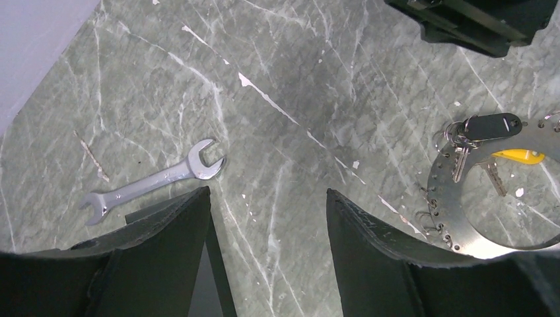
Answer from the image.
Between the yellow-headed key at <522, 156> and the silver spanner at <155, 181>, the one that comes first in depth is the yellow-headed key.
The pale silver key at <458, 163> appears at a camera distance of 10 in.
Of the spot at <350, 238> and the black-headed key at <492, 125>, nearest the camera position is the spot at <350, 238>.
